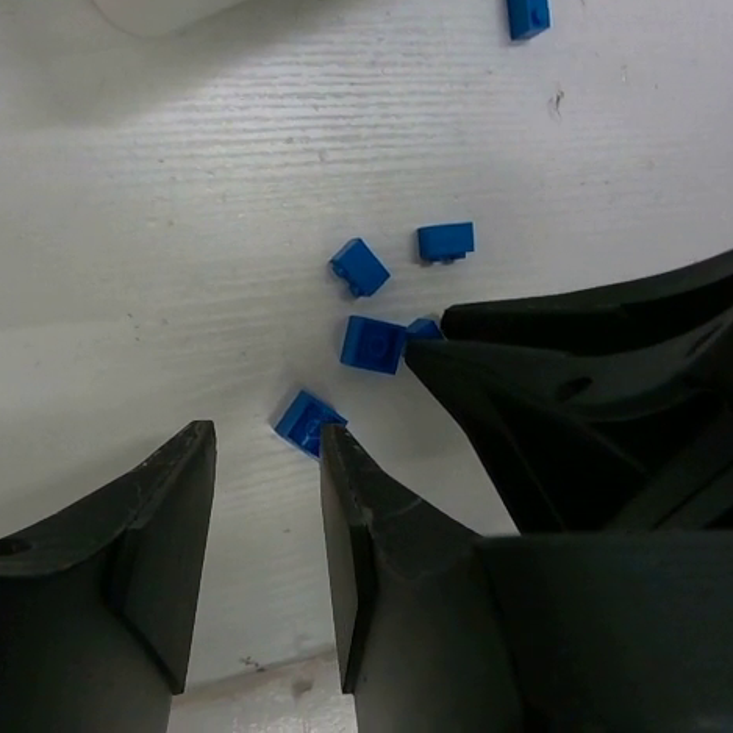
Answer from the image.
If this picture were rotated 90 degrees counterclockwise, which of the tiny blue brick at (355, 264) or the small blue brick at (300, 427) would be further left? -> The tiny blue brick.
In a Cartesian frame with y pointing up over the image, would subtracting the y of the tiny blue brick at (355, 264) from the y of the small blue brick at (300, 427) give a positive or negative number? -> Negative.
